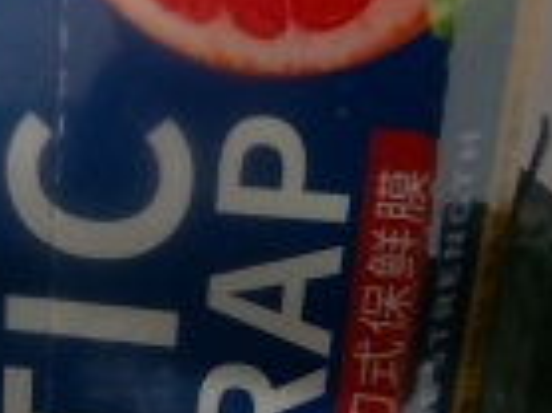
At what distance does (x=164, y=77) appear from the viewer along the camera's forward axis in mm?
69

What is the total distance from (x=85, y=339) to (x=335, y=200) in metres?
0.025

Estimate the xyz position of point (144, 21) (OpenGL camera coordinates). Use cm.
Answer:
(-1.0, 1.5, -6.8)

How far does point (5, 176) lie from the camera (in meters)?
0.071

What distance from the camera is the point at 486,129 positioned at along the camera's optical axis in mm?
77

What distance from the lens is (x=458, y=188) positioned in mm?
78

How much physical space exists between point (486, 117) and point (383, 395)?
26mm

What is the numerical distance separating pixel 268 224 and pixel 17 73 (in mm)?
25

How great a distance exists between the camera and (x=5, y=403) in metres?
0.078

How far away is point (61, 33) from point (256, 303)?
0.094ft

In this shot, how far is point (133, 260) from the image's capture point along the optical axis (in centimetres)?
7.5

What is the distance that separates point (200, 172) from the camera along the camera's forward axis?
0.238 ft

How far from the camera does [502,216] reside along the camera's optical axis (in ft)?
0.269

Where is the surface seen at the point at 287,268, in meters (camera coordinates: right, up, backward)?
(0.001, -0.005, -0.077)

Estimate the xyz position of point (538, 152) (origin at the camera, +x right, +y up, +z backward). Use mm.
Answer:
(47, 10, -175)

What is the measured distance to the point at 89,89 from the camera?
2.72 inches
